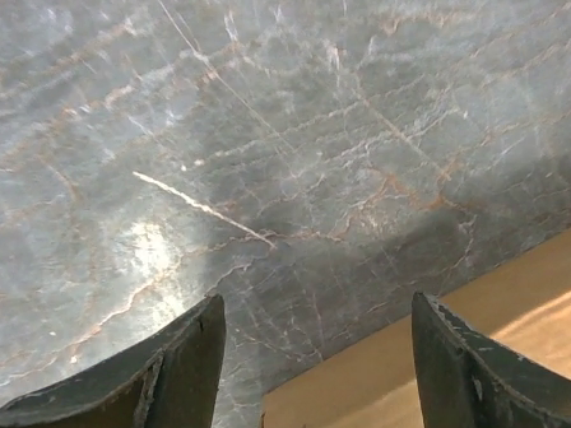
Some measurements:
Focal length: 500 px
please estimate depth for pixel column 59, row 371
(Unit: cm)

22.4 cm

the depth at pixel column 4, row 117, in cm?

21.7 cm

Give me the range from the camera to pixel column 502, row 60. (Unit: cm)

23.3 cm

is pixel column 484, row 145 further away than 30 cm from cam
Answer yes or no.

no

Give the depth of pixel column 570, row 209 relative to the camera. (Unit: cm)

24.1 cm

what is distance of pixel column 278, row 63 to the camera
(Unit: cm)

22.5 cm

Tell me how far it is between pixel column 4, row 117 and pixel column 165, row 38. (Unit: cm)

7.4 cm

